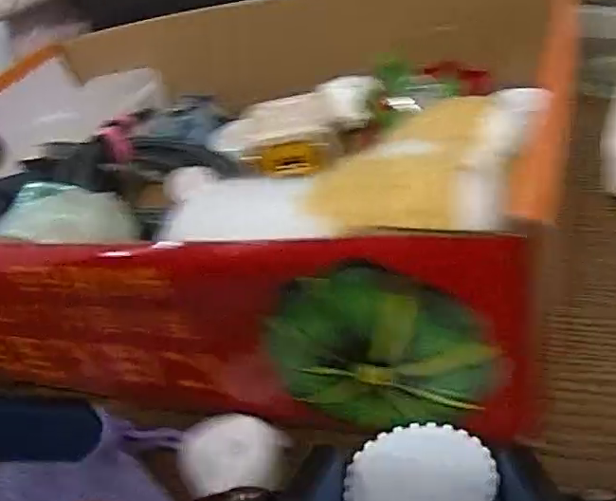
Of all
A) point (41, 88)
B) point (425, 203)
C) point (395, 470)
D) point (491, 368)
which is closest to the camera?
point (395, 470)

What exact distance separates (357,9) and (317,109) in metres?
0.071

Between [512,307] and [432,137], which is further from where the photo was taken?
[432,137]

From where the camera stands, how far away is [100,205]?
0.232m

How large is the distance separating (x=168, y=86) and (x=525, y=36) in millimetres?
211

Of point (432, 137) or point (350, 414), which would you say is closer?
point (350, 414)

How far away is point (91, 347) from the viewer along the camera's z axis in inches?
8.16

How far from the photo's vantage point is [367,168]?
20.7cm

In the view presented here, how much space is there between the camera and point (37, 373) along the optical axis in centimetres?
23.2

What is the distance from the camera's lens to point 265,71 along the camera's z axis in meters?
0.387

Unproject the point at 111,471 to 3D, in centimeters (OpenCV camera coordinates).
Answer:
(-6.0, 6.4, 19.8)

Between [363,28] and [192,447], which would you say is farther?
[363,28]

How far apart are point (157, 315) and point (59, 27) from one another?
372 mm

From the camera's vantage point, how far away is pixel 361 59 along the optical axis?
36.2 centimetres

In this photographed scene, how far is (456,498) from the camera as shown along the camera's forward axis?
12.8 cm

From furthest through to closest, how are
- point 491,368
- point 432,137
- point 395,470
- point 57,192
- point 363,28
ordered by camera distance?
point 363,28, point 57,192, point 432,137, point 491,368, point 395,470

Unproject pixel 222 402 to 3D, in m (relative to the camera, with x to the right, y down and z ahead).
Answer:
(-0.026, 0.044, 0.202)

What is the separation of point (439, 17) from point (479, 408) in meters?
0.230

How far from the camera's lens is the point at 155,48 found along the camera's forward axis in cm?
40.5

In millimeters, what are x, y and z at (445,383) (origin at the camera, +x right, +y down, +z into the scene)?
(33, 32, 165)

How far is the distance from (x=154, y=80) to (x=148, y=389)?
0.250m

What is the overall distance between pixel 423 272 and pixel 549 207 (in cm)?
3.2

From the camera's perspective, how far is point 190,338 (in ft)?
0.611
